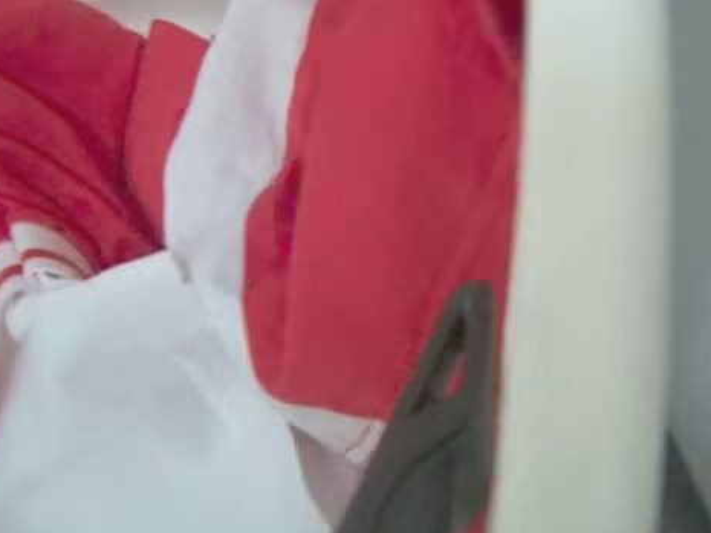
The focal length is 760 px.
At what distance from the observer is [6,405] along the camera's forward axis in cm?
18.6

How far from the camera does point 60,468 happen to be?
185 millimetres

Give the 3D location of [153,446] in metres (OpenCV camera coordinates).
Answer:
(-0.043, 0.040, 0.177)

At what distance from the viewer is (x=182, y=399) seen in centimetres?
17.4

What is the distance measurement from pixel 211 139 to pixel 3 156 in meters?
0.05

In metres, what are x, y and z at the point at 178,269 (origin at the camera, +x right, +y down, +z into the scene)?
(-0.037, 0.000, 0.172)

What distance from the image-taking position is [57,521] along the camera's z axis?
187 mm

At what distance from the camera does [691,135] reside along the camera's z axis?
182 millimetres

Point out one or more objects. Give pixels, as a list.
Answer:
- handle (586, 77)

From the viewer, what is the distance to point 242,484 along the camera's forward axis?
0.17 metres

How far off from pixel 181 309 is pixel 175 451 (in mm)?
32

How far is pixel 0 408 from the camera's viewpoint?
187 millimetres

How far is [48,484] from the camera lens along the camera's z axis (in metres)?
0.19
